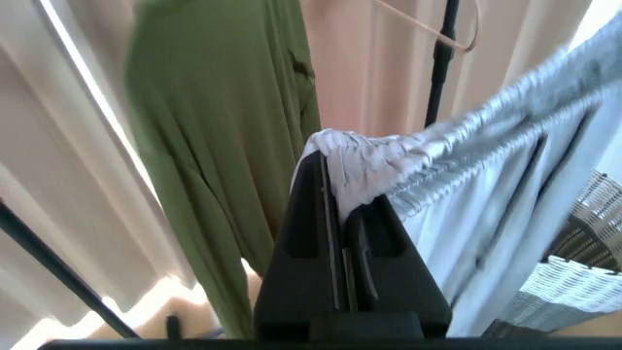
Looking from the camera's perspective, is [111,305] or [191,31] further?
[111,305]

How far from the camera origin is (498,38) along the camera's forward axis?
2.726ft

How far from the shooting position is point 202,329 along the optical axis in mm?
950

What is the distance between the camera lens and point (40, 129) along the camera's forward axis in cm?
57.6

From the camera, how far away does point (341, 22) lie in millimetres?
663

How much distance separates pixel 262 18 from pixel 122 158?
1.503 ft

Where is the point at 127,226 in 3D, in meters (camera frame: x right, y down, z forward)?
(-0.453, 0.130, 0.777)

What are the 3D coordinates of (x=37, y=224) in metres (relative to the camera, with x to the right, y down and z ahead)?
(-0.610, 0.113, 0.695)

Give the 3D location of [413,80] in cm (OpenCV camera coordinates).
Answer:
(27.5, -24.8, 82.7)

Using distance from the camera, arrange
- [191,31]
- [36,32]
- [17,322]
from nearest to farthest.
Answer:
1. [191,31]
2. [36,32]
3. [17,322]

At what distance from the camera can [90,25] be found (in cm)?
50.4

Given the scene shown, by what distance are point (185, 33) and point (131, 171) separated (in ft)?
1.617

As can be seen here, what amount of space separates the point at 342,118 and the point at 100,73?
0.529m

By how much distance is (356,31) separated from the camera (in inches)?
27.04

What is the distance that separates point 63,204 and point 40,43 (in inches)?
14.18

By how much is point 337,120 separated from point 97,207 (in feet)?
2.005

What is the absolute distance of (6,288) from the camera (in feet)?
2.564

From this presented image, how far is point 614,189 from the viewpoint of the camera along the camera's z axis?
0.672 metres

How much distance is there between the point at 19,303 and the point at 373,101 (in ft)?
3.570

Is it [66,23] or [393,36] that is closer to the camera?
[66,23]

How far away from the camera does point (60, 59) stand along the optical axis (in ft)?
1.692

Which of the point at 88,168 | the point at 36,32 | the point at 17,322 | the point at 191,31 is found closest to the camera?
the point at 191,31

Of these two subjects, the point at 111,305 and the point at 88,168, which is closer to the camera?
the point at 88,168
